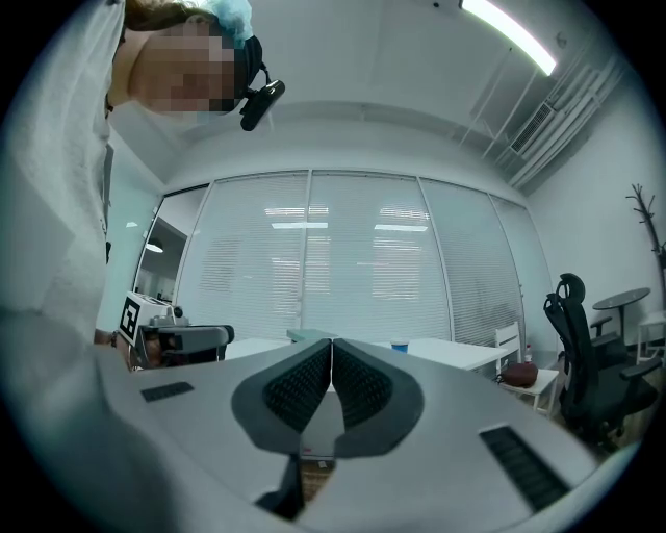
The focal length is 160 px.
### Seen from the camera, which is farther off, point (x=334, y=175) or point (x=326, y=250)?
point (x=334, y=175)

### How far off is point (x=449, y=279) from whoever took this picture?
roughly 1.075 m

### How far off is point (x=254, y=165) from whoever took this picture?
roughly 1.419 m

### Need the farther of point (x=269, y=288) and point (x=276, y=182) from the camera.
point (x=276, y=182)

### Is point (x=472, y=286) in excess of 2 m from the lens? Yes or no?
no

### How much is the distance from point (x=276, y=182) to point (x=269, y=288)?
roughly 0.991 m

